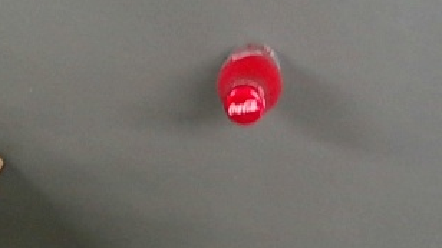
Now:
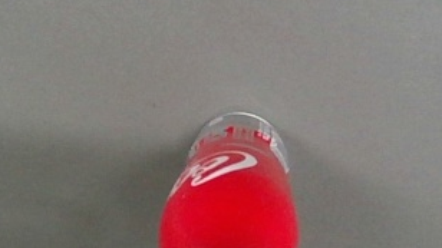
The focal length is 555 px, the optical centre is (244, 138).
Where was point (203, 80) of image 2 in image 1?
[233, 23]
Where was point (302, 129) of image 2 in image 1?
[289, 51]
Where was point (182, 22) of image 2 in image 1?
out of view
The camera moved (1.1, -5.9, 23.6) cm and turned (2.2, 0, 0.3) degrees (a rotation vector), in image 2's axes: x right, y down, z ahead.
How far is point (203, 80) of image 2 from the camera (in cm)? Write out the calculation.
Match in image 1: (233, 23)
Lens distortion: small
Without the rotation = (233, 23) rotated by (-2.2, 0, -0.3) degrees = (233, 45)
Parallax in y = 45 - 80 = -35 px
Pixels from centre = 45 - 138 = -93 px
Depth = (focal length * move down - pixels from centre * move ahead) / parallax = (555 * (-5.9) - (-93) * 23.6) / (-35) = (-3274.5 - (-2194.8)) / (-35) = -1079.7 / (-35) = 30.8 cm
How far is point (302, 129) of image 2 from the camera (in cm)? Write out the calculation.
Match in image 1: (289, 51)
Lens distortion: small
Without the rotation = (289, 51) rotated by (-2.2, 0, -0.3) degrees = (288, 72)
Parallax in y = 72 - 129 = -57 px
Pixels from centre = 72 - 138 = -66 px
Depth = (focal length * move down - pixels from centre * move ahead) / parallax = (555 * (-5.9) - (-66) * 23.6) / (-57) = (-3274.5 - (-1557.6)) / (-57) = -1716.9 / (-57) = 30.1 cm
